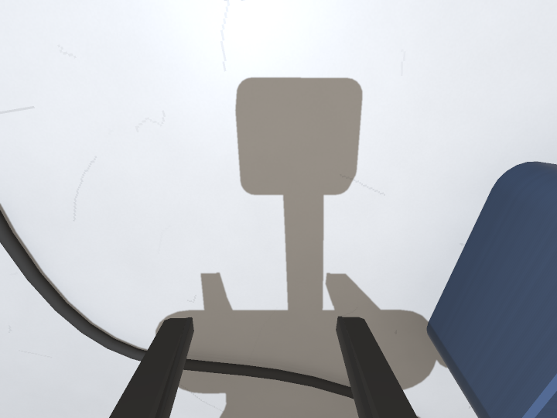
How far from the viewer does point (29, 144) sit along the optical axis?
0.11 meters

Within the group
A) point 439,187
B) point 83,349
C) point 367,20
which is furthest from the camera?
point 83,349

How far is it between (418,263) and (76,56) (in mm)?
160

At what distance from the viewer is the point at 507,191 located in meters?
0.12

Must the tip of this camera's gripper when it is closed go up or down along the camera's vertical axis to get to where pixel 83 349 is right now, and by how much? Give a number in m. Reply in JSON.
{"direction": "down", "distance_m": 0.036}

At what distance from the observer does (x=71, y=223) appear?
4.92 inches

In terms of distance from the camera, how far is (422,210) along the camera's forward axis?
0.13 m

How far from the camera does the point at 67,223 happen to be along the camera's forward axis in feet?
0.41

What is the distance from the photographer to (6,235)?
12.2 cm

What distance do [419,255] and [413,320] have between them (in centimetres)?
4.0

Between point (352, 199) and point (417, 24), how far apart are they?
0.213 ft

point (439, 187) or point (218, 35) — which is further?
point (439, 187)

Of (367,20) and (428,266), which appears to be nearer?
(367,20)

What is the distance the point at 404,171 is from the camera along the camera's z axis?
11.9 centimetres

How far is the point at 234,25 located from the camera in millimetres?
97

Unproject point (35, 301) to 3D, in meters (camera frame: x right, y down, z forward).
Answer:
(-0.117, 0.045, 0.142)

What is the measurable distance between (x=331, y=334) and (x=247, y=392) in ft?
0.21

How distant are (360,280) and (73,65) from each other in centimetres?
14.4

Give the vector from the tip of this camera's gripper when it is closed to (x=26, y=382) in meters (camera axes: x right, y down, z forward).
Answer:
(-0.137, 0.059, 0.066)

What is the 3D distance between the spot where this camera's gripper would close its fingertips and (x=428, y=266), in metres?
0.09

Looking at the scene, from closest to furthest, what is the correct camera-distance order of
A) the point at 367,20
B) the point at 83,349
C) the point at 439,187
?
the point at 367,20 < the point at 439,187 < the point at 83,349

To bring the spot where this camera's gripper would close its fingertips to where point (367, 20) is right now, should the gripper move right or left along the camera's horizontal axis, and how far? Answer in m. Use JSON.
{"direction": "right", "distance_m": 0.034}

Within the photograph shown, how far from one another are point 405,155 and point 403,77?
1.14 inches

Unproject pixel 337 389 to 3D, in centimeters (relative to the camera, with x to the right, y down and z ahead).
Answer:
(3.4, 10.3, 16.7)

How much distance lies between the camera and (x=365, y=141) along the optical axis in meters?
0.11

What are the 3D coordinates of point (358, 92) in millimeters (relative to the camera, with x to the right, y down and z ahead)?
(29, -42, 106)

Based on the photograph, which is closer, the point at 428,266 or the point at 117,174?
the point at 117,174
